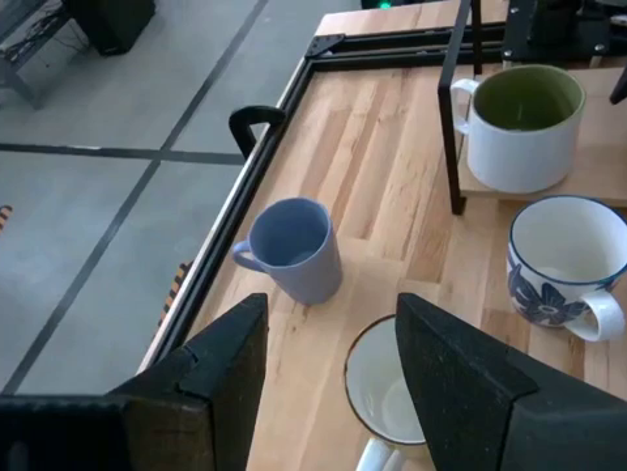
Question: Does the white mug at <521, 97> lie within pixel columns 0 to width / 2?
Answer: no

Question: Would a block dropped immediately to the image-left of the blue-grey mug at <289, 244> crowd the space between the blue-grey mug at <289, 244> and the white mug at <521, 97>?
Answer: no

